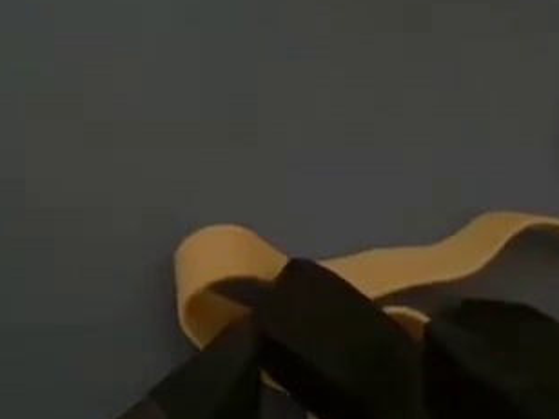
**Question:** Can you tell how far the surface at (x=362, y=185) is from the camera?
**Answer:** roughly 164 millimeters

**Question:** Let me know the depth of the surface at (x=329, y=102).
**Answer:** roughly 168 millimeters

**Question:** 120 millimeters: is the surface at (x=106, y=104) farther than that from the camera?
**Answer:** yes

